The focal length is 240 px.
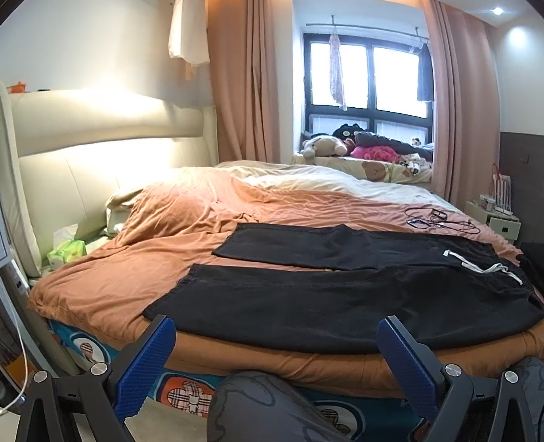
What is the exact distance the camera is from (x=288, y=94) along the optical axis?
1.068m

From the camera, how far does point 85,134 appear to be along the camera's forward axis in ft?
2.058

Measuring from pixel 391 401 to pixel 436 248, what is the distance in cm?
30.7

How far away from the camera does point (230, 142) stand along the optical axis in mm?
1179

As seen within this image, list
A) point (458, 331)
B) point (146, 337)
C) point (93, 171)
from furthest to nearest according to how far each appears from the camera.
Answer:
point (93, 171) > point (458, 331) > point (146, 337)

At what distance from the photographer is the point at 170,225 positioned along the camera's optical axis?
1.603 feet

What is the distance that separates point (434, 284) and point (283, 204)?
16.62 inches

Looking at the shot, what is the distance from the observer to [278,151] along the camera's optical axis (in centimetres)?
117.1

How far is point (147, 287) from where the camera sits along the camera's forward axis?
0.292 m

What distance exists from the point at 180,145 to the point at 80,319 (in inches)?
40.78

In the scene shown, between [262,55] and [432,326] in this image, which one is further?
[262,55]

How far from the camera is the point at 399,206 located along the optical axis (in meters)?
0.601

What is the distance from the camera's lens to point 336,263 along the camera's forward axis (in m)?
0.352

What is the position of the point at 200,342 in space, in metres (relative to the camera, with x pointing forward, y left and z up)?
(0.211, 0.071, -0.118)

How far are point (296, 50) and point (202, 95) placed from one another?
0.551m

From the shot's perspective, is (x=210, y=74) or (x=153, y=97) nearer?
(x=153, y=97)

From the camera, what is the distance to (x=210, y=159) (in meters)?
1.252

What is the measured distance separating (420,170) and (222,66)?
1.070 meters

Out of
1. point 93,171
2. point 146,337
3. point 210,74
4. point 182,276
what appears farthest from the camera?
point 210,74

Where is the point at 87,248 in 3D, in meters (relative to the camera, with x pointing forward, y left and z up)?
(0.694, 0.662, -0.081)

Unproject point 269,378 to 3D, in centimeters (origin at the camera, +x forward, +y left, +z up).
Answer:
(18.5, 0.3, -13.9)

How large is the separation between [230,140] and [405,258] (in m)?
1.030

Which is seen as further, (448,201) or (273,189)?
(448,201)
